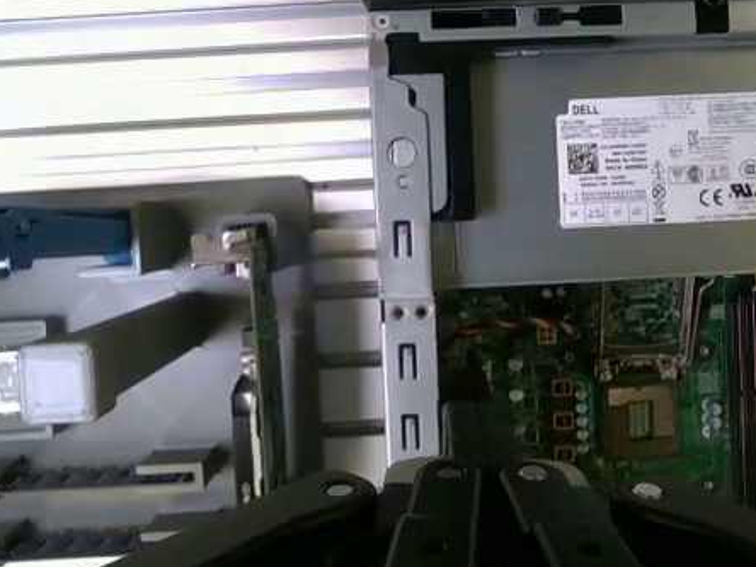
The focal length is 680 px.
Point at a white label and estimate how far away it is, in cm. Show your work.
Pixel: (649, 159)
Edge pixels: (669, 95), (675, 221)
Apparent size = sqrt((675 - 669)^2 + (221 - 95)^2) = 126 px
True size: about 4.2 cm
Depth = focal length * true size / apparent size = 680 * 4.2 / 126 = 22.7 cm
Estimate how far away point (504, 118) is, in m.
0.222
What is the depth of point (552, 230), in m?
0.223
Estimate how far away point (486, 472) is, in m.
0.124
